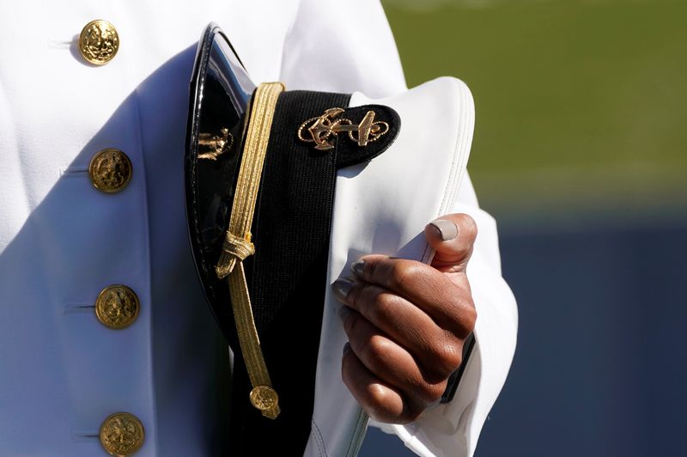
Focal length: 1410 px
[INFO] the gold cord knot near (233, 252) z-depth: 70.8 cm
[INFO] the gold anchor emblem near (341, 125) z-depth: 73.9 cm
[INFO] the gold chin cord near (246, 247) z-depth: 71.1 cm
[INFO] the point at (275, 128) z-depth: 74.7 cm
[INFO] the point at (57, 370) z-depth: 73.6 cm
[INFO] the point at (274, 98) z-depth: 76.2 cm
